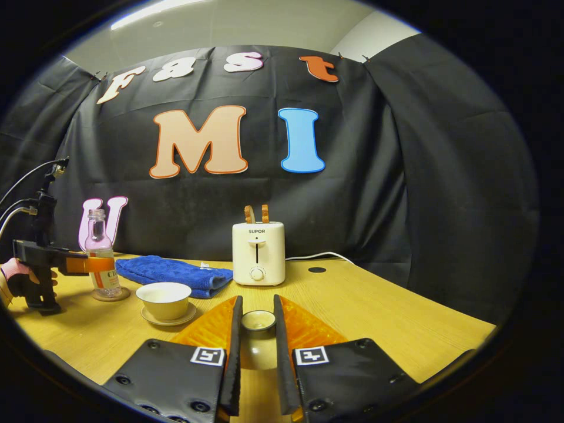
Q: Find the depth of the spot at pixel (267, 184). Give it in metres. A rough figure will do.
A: Approximately 0.67 metres.
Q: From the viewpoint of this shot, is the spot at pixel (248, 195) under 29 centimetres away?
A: No.
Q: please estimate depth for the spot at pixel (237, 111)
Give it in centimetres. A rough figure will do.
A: Approximately 65 centimetres.
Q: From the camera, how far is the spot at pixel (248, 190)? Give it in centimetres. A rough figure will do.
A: Approximately 67 centimetres.
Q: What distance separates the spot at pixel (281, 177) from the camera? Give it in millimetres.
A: Approximately 673 millimetres.
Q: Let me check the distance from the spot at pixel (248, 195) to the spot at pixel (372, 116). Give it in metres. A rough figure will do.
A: Approximately 0.66 metres.
